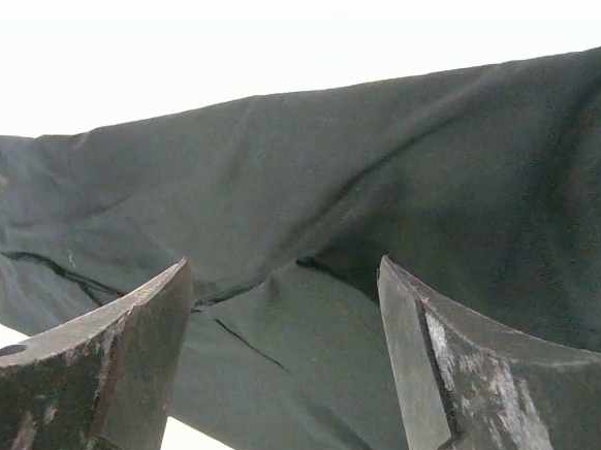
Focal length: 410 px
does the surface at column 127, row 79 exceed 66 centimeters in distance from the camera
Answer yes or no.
No.
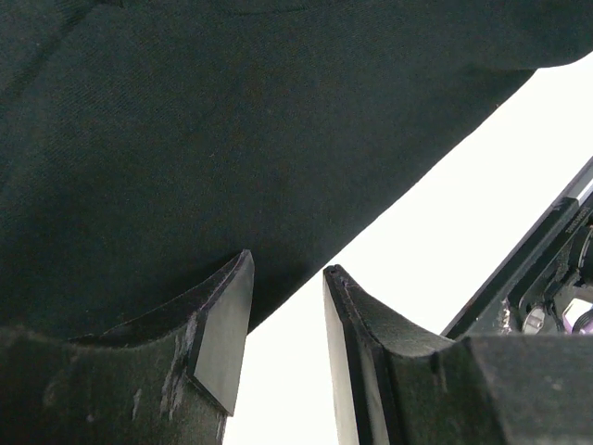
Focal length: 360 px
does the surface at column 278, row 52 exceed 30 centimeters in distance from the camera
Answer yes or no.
No.
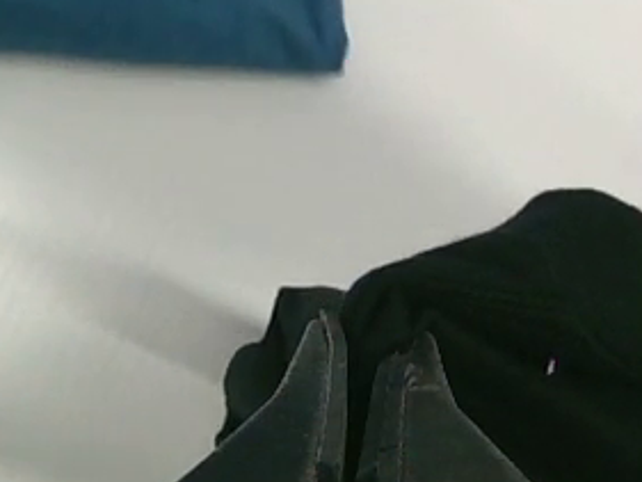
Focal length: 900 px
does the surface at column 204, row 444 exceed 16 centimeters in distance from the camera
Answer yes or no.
Yes.
